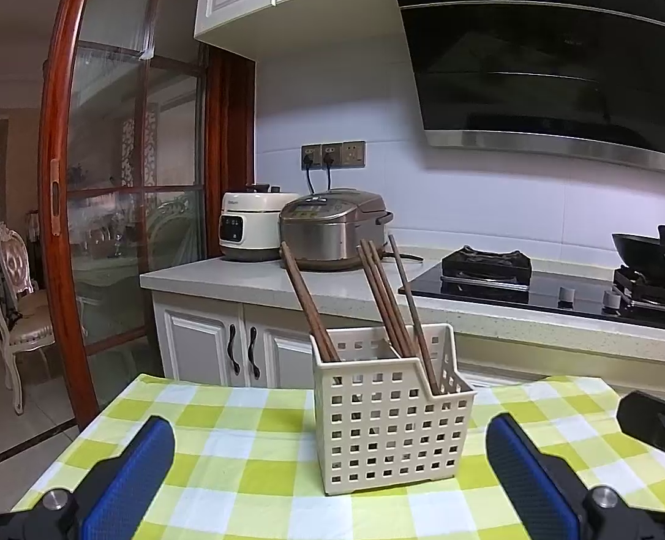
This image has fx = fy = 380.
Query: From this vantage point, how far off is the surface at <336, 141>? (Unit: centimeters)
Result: The surface at <336, 141> sits about 133.7 cm away.
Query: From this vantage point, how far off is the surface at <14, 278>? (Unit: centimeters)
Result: It's 220.0 cm away.
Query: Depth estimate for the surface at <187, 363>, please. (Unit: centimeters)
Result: Its depth is about 103.9 cm.
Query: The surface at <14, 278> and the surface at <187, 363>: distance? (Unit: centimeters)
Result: Straight line: 239.4 cm.
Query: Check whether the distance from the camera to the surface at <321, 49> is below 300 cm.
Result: Yes.
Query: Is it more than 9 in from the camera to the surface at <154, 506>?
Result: Yes.
